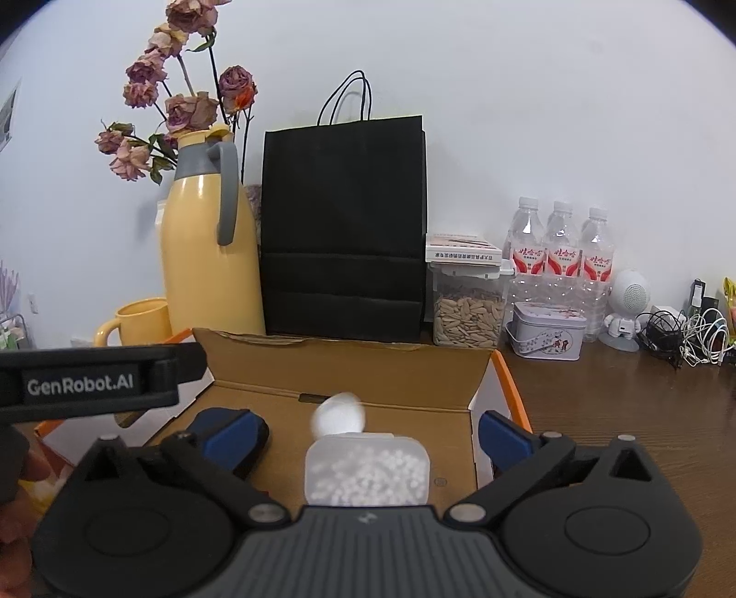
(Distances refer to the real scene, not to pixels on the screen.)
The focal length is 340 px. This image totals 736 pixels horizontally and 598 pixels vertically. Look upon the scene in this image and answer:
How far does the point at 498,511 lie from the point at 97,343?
0.508m

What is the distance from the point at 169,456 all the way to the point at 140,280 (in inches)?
34.09

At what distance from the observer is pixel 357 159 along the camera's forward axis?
437 mm

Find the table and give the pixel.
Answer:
(621,414)

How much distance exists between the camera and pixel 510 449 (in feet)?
0.335

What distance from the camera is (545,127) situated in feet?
1.447

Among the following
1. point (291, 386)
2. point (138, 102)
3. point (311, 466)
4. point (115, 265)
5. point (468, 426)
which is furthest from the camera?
point (115, 265)

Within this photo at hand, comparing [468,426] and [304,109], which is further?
[304,109]

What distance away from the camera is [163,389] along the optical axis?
106 millimetres

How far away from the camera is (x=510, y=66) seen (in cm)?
41.2

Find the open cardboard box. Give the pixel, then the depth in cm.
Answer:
(341, 368), 33.4 cm

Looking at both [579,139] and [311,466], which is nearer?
[311,466]

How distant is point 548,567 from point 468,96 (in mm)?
613

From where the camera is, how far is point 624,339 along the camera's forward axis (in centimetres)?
47.7

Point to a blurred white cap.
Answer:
(338,416)

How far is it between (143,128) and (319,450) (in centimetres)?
87.0

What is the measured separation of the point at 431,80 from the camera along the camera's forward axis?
1.497ft

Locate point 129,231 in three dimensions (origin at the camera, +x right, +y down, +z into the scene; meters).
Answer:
(-0.614, -0.258, 0.693)

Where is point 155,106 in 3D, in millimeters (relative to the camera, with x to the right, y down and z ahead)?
(-511, -540, 562)

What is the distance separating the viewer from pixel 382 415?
1.069 ft
